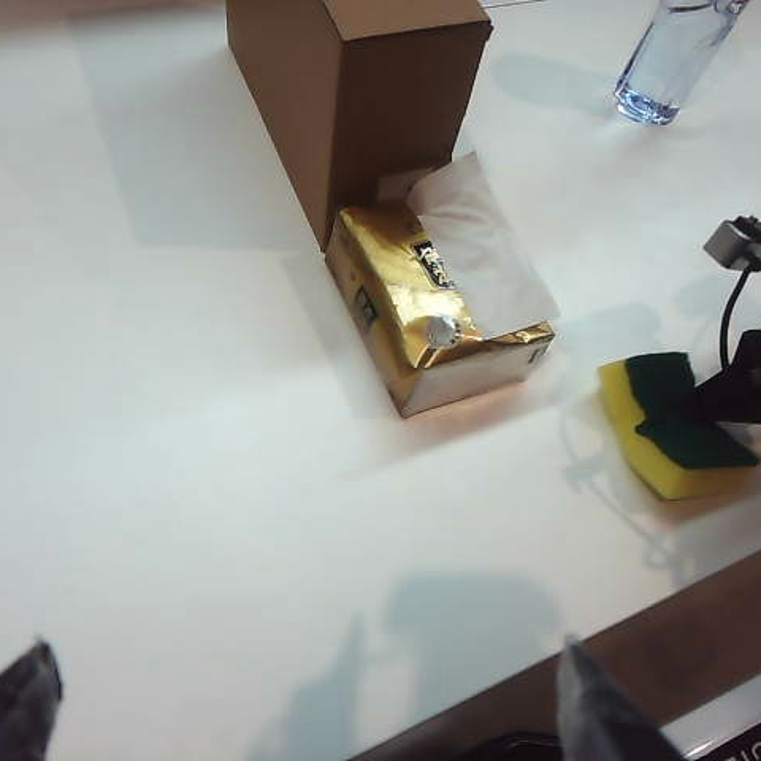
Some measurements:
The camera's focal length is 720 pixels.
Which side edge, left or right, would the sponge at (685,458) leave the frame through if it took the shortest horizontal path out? Right
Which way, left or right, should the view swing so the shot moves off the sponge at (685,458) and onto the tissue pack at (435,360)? Left
